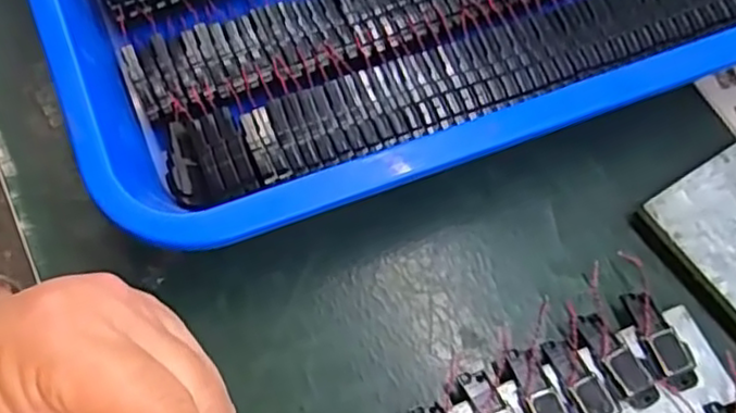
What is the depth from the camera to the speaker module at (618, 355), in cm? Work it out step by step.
Edge pixels: (582, 316), (649, 406)
Physical span across the line of sight: about 4.2 cm
Span in the image = sqrt((649 - 582)^2 + (406 - 316)^2) = 112 px
Focal length: about 730 px
Depth = focal length * physical span / span in the image = 730 * 4.2 / 112 = 27.4 cm
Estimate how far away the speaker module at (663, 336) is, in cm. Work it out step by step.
Edge pixels: (630, 292), (689, 389)
Physical span across the line of sight: about 4.3 cm
Span in the image = sqrt((689 - 630)^2 + (389 - 292)^2) = 114 px
Depth = focal length * physical span / span in the image = 730 * 4.3 / 114 = 27.5 cm
